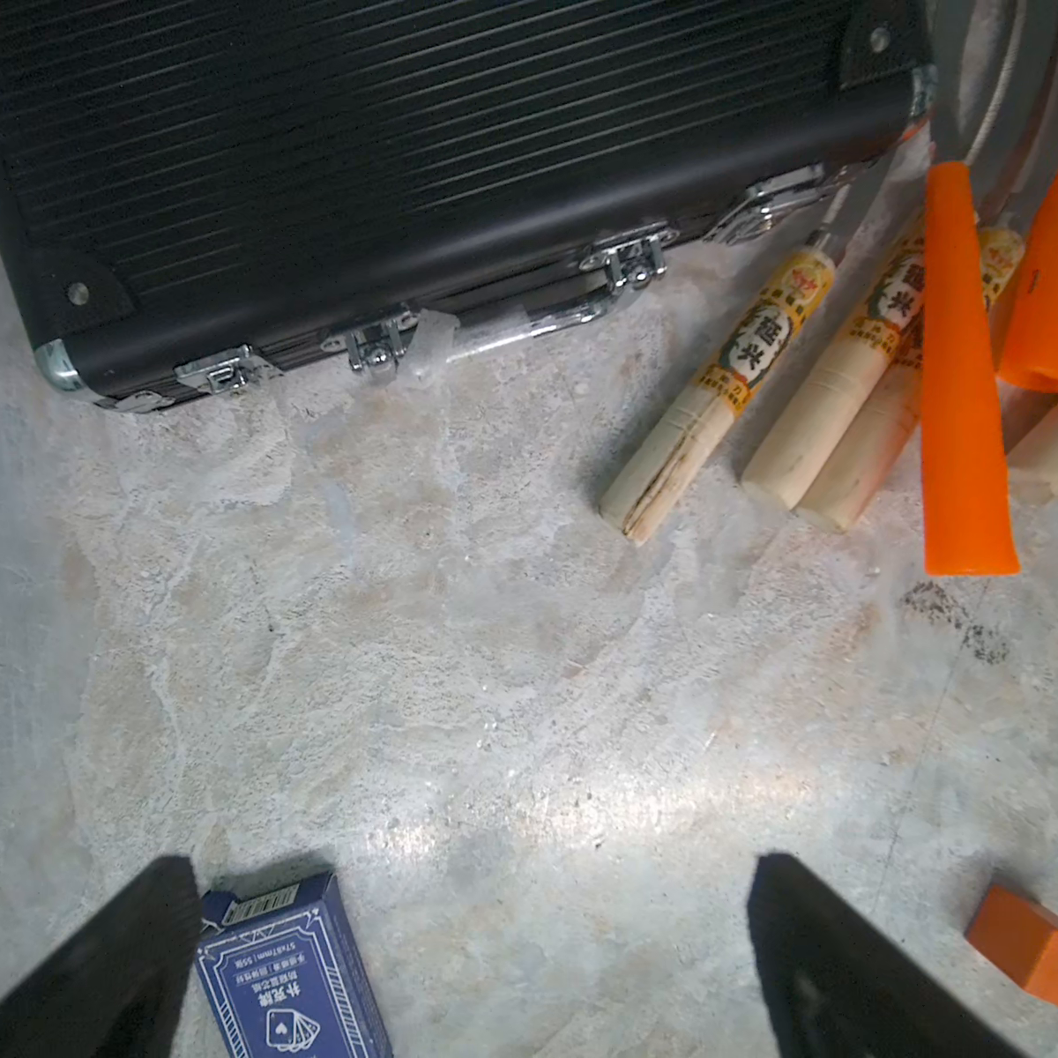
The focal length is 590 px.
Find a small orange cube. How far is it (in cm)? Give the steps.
Location: (1038, 949)
Opposite edges: (1017, 983), (1055, 915)
Apparent span = √((1055 - 1017)² + (983 - 915)²) = 78 px
Physical span ≈ 3.2 cm
Distance = focal length × physical span / apparent span = 590 × 3.2 / 78 = 24.2 cm
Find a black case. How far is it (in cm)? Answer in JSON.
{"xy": [256, 178], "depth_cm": 18.0}
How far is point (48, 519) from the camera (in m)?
0.248
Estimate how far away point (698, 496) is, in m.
0.257
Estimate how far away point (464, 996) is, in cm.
27.4
